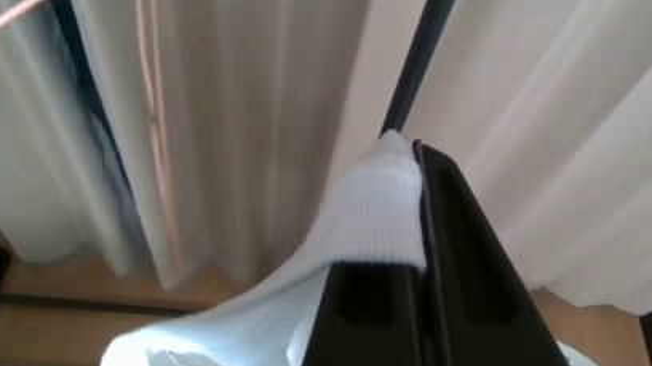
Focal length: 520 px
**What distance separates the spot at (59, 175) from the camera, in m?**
1.058 meters

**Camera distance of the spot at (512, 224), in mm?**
999 millimeters

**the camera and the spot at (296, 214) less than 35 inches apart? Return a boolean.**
false

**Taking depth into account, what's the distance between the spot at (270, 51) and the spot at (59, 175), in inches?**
22.1 inches

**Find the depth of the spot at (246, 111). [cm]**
82.0 centimeters

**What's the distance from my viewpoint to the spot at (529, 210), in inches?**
37.9 inches

